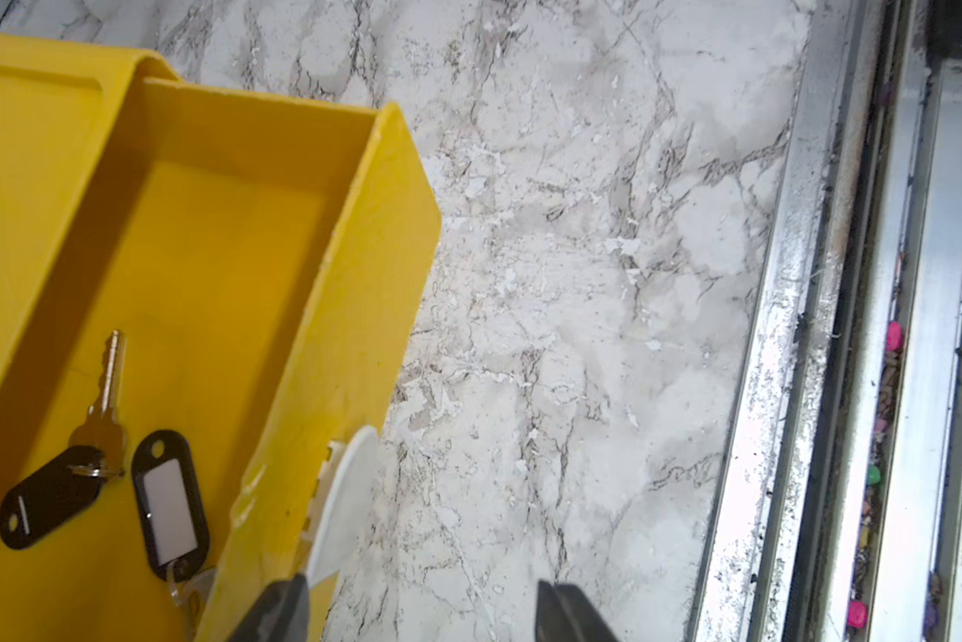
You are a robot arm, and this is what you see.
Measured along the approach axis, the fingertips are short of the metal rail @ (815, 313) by 0.20 m.
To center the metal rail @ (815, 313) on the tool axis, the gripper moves 0.23 m right and 0.05 m down.
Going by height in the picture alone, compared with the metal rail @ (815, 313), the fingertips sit lower.
